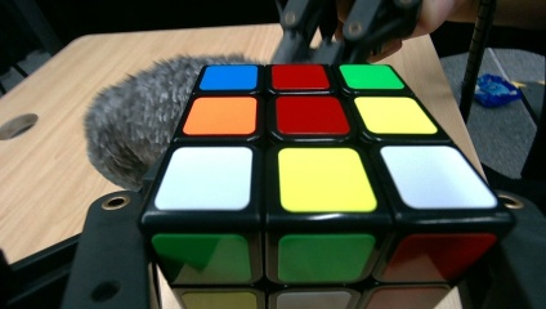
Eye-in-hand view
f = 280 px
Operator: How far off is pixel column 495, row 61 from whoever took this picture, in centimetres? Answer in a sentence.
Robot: The z-distance from the camera to pixel column 495, row 61 is 138.9 centimetres.
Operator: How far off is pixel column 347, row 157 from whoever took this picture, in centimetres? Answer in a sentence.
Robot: The z-distance from the camera to pixel column 347, row 157 is 6.5 centimetres.
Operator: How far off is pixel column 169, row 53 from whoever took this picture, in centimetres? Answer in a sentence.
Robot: The z-distance from the camera to pixel column 169, row 53 is 43.5 centimetres.
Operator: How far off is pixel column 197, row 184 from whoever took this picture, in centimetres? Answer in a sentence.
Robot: The z-distance from the camera to pixel column 197, row 184 is 5.9 centimetres.
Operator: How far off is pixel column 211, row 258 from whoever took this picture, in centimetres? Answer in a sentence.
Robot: The z-distance from the camera to pixel column 211, row 258 is 6.1 centimetres.
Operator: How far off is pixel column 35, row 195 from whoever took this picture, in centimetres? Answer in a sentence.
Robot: The z-distance from the camera to pixel column 35, row 195 is 27.1 centimetres.
